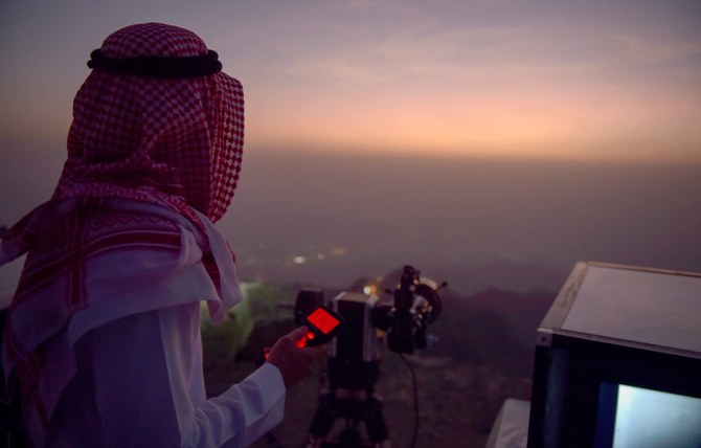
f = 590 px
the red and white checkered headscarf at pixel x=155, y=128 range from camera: 89.8 centimeters.
